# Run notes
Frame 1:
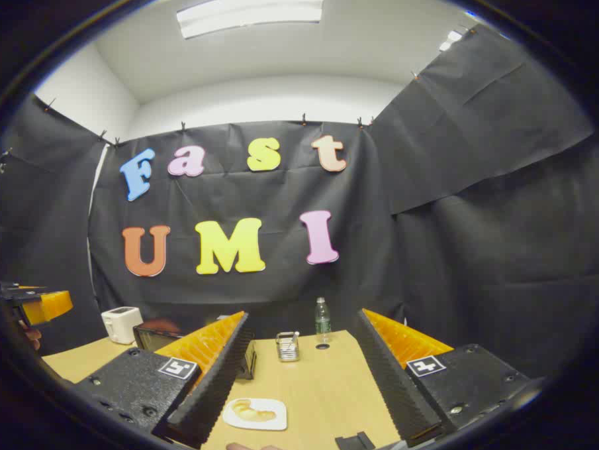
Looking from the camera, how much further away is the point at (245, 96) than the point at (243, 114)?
0.22 m
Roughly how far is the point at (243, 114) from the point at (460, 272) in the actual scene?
1.72 m
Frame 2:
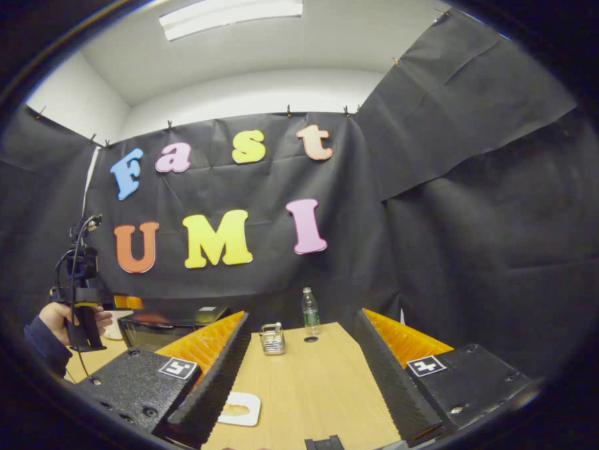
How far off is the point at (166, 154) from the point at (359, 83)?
1.92 m
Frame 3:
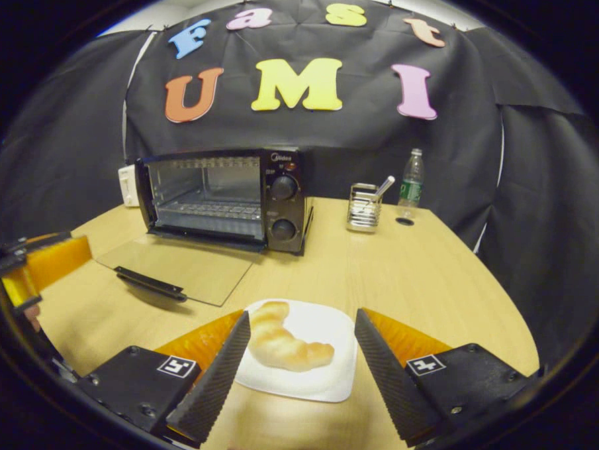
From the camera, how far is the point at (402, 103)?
0.63 m
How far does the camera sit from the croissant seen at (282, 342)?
0.17 m
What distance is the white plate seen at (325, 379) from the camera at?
0.15 m
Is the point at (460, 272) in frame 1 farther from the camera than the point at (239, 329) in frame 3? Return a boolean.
True
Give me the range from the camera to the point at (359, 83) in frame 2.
1.67 m
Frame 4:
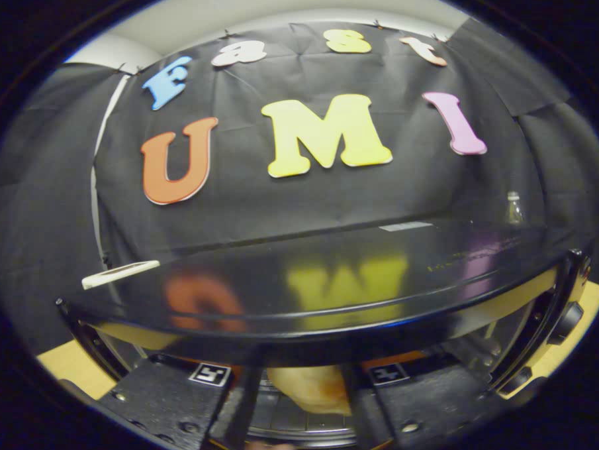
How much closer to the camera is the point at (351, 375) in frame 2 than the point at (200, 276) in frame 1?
0.58 m
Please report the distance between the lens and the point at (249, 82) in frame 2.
1.56 m
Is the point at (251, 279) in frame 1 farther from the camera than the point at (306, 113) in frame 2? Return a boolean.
False
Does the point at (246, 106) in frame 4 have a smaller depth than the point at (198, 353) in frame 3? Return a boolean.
False
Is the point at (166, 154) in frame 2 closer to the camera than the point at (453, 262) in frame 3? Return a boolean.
False
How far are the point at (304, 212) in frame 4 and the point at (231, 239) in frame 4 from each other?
0.22 m
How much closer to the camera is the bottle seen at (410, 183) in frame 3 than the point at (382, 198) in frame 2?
0.54 m
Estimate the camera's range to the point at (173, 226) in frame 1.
1.04 m
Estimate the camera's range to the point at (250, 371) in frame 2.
0.48 m
